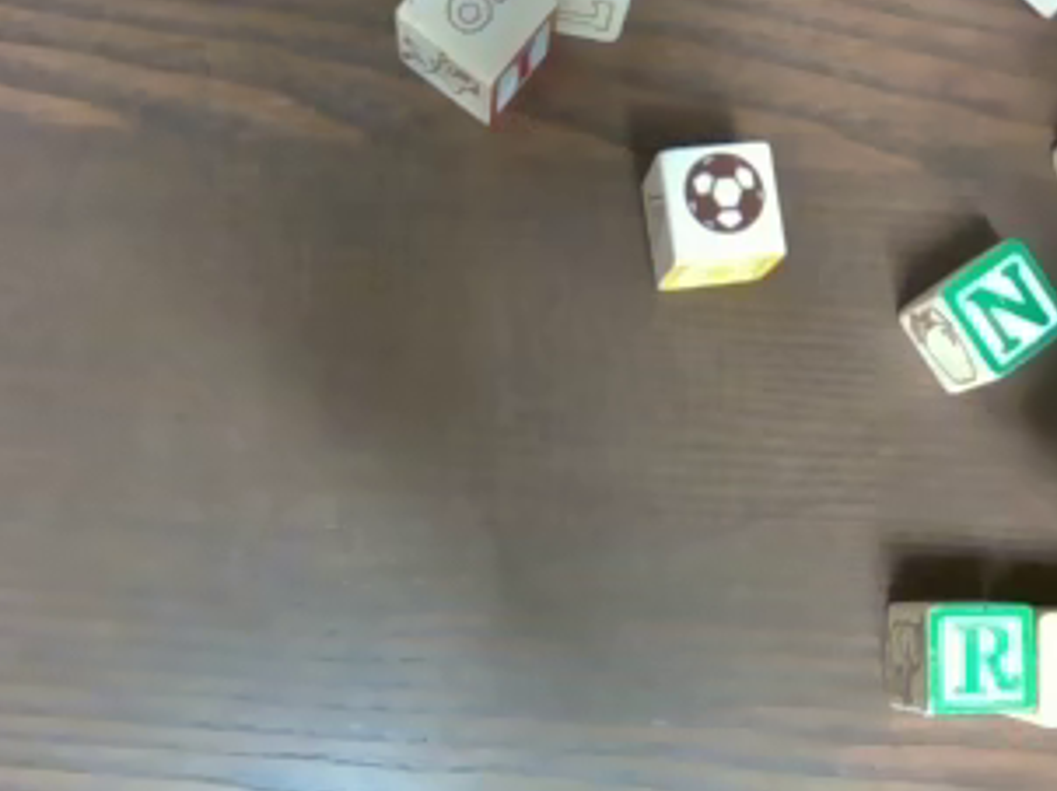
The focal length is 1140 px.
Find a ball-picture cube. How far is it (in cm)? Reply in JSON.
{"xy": [708, 187], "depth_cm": 29.4}
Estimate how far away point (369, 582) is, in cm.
30.3
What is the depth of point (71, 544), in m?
0.29
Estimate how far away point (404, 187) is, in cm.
31.3
